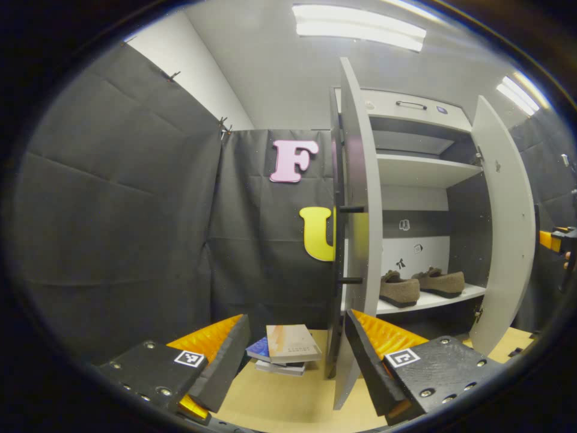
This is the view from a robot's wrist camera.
[request] How far into the scene is pixel 337,136, counting from the camera in cm?
[reply] 51.6 centimeters.
[request] between pixel 300,279 and pixel 179,240 which is further from camera
[reply] Pixel 300,279.
[request] How far off is pixel 302,240 from whoever took this picture in cm?
[reply] 105.5 centimeters.
[request] Estimate the distance from the camera to pixel 312,169. In cm, please.
[reply] 117.6 centimeters.
[request] Kindly provide the distance between pixel 288,132 and pixel 312,169. In cm, please.
[reply] 41.0 centimeters.
